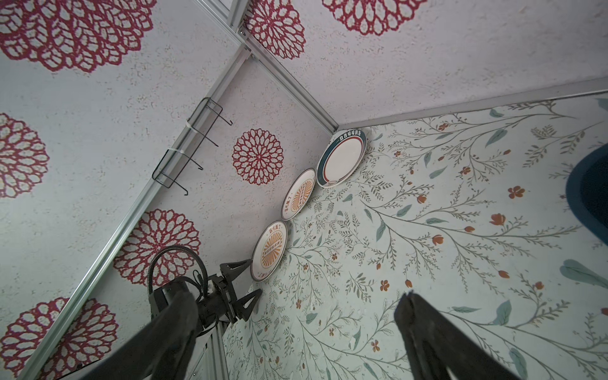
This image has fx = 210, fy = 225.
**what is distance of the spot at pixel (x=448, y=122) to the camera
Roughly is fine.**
Looks like 401 millimeters.

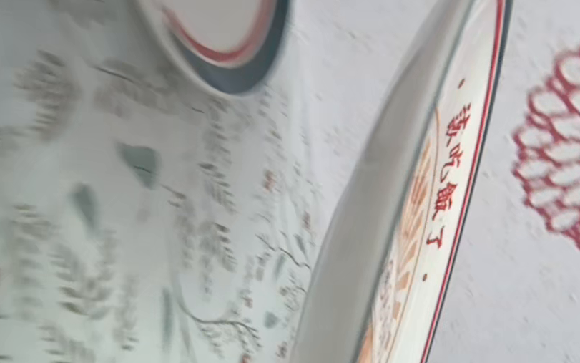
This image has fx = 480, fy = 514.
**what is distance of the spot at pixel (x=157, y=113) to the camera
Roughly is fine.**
Looks like 237 millimeters.

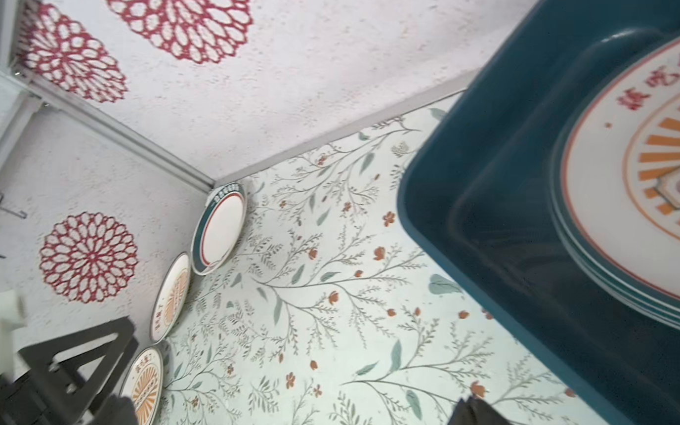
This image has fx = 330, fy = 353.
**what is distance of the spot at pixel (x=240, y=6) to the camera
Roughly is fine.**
Looks like 404 millimeters.

